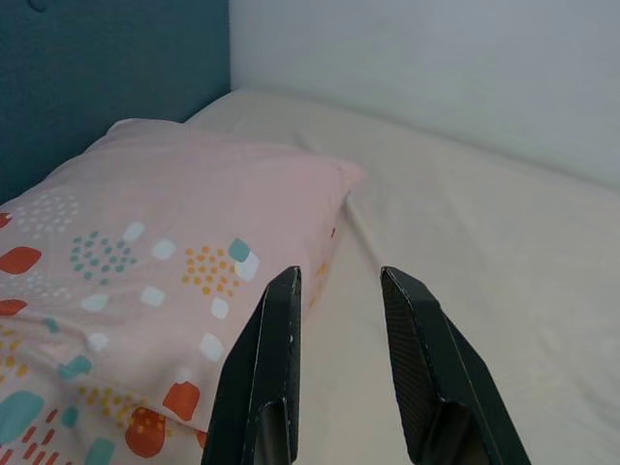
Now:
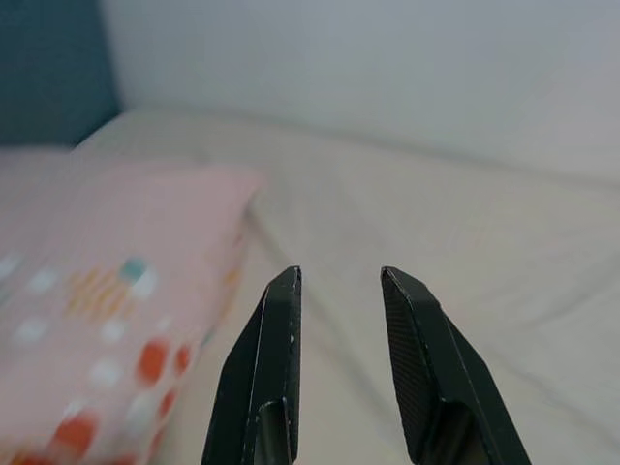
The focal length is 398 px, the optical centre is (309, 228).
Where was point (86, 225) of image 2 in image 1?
[202, 201]
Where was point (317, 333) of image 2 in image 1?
hidden
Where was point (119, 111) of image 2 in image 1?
[230, 90]
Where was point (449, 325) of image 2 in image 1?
on the gripper
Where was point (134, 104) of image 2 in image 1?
[242, 83]
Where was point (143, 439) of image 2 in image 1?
hidden
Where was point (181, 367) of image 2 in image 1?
hidden
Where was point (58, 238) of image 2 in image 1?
[177, 210]
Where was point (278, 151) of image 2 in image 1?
[378, 145]
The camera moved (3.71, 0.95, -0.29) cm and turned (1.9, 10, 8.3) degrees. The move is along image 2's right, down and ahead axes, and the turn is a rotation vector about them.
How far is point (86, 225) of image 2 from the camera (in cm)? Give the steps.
In image 1: (202, 201)
Lens distortion: small
Without the rotation = (202, 201) rotated by (-1.9, -10, -8.3) degrees = (121, 235)
Disparity in x = 121 − 86 = 35 px
Pixels from centre = 121 − 309 = -188 px
Depth = (focal length × move right − pixels from centre × move ahead) / disparity = (398 × 3.71 − (-188) × (-0.29)) / 35 = (1476.58 − 54.52) / 35 = 1422.06 / 35 = 40.6 cm
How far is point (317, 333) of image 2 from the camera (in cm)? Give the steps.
In image 1: hidden, so can't triangulate
Depth by eye ≈ 48.2 cm
